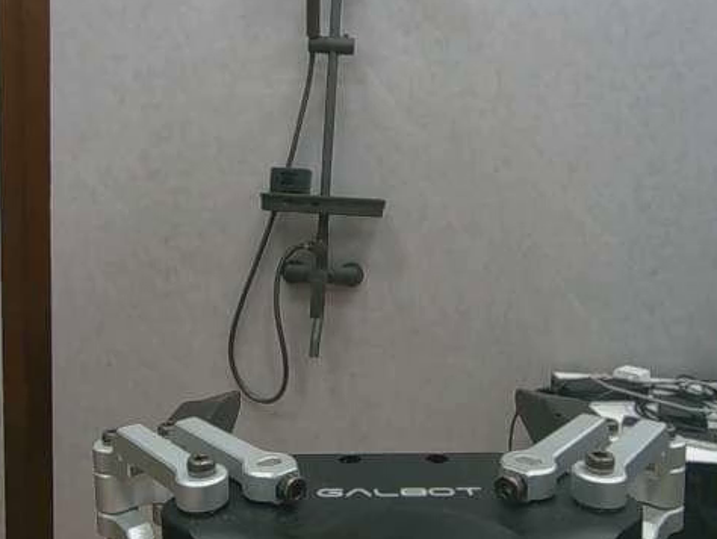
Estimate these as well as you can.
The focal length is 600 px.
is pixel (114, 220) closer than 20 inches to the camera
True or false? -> false
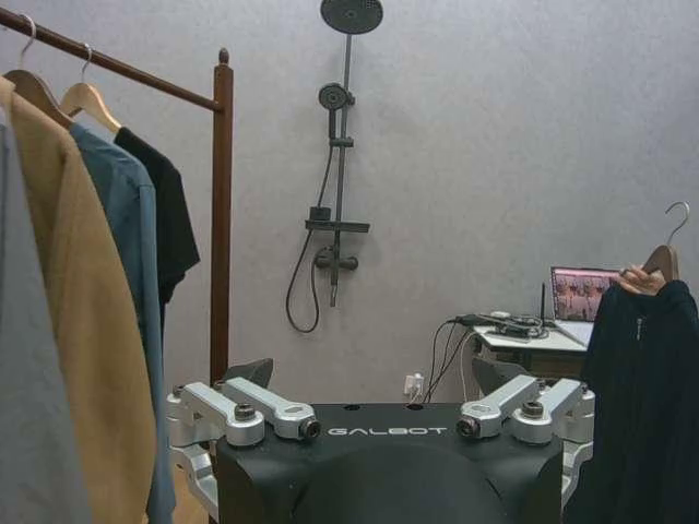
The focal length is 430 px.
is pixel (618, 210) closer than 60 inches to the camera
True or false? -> false
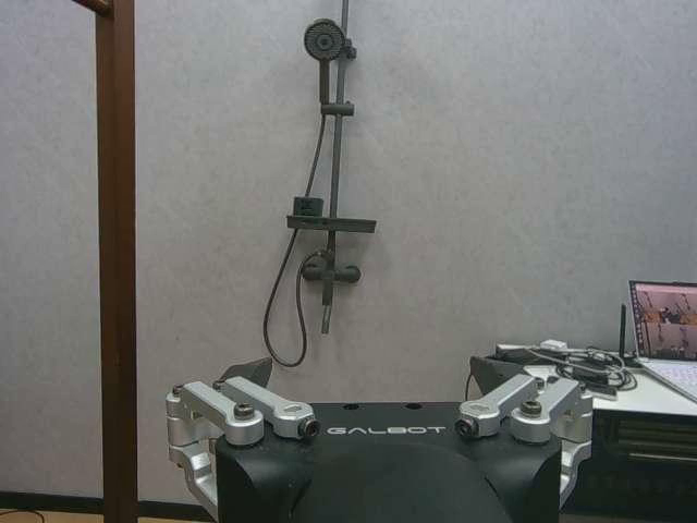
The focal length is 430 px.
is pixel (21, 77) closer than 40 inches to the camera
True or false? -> false
